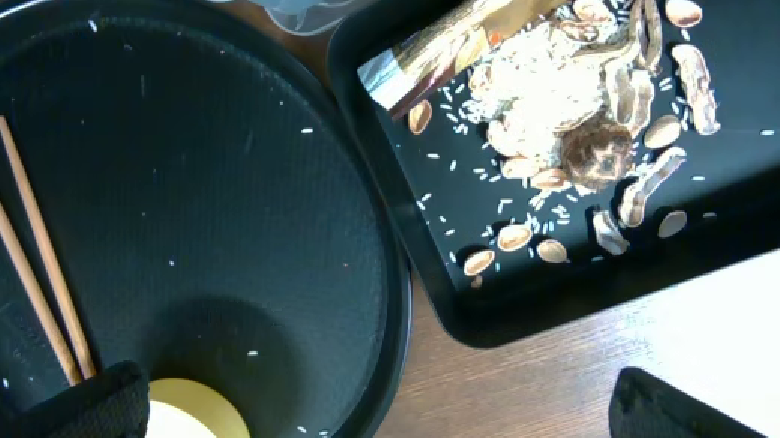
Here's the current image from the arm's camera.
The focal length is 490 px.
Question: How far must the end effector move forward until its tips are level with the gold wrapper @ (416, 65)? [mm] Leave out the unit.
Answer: 186

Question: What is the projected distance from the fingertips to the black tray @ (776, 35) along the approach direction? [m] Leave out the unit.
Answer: 0.188

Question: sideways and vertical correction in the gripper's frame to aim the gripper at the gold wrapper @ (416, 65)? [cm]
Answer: right by 1.9; up by 3.6

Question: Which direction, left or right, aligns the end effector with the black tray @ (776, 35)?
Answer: right

